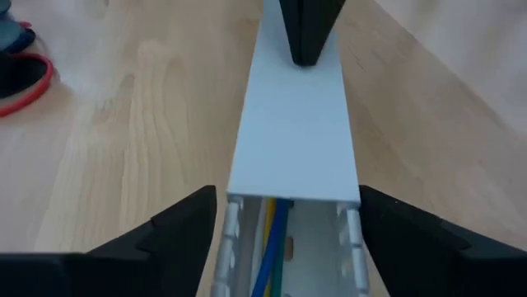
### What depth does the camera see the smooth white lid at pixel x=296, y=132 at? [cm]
11.1

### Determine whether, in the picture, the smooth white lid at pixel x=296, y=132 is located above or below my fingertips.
above

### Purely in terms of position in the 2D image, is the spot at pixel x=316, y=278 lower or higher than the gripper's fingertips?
lower

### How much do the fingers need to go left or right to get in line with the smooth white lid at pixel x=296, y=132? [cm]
right: 0.3

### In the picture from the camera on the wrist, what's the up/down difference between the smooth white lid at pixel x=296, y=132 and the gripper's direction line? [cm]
up: 2.5

